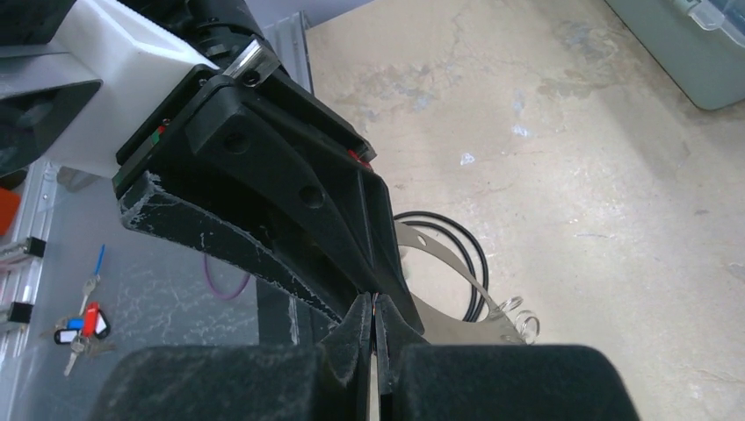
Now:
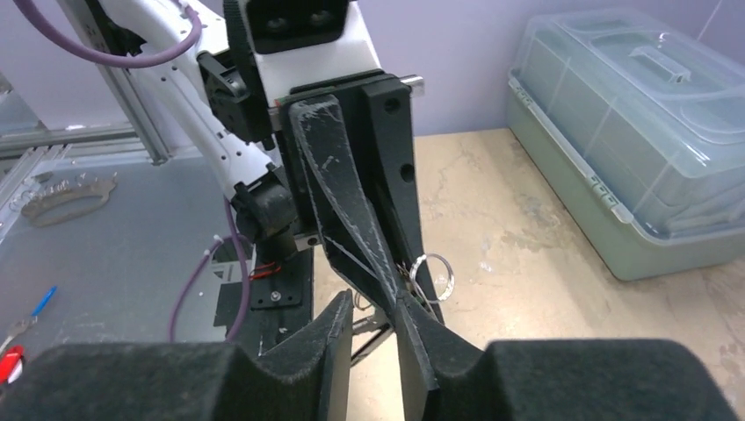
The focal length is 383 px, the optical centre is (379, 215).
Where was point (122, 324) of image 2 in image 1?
[165, 269]
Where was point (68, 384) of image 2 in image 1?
on the gripper
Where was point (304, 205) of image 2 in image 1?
moved
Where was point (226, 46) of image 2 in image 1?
out of view
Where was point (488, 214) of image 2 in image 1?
[518, 62]
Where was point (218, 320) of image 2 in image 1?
hidden
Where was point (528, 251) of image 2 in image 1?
[574, 98]
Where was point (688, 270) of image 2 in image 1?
out of view
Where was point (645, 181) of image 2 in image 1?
out of view
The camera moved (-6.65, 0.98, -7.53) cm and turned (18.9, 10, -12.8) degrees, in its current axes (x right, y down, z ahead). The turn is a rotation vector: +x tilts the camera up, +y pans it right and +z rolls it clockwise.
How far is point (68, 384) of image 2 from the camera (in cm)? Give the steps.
In image 1: it moves with the camera, so can't triangulate
Depth ≈ 3.2 cm
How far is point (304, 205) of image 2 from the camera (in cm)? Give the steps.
In image 1: it moved, so can't triangulate
Depth ≈ 21.1 cm
